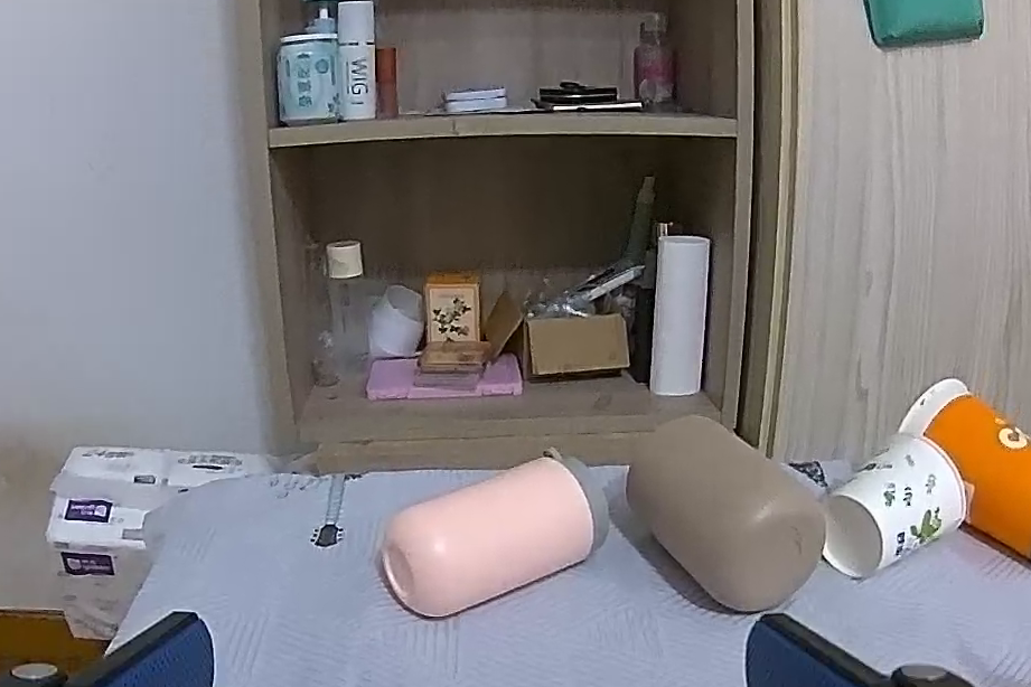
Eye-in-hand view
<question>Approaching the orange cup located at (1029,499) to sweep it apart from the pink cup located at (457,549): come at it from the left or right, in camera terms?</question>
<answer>left</answer>
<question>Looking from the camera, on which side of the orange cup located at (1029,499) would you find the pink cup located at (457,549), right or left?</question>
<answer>left</answer>
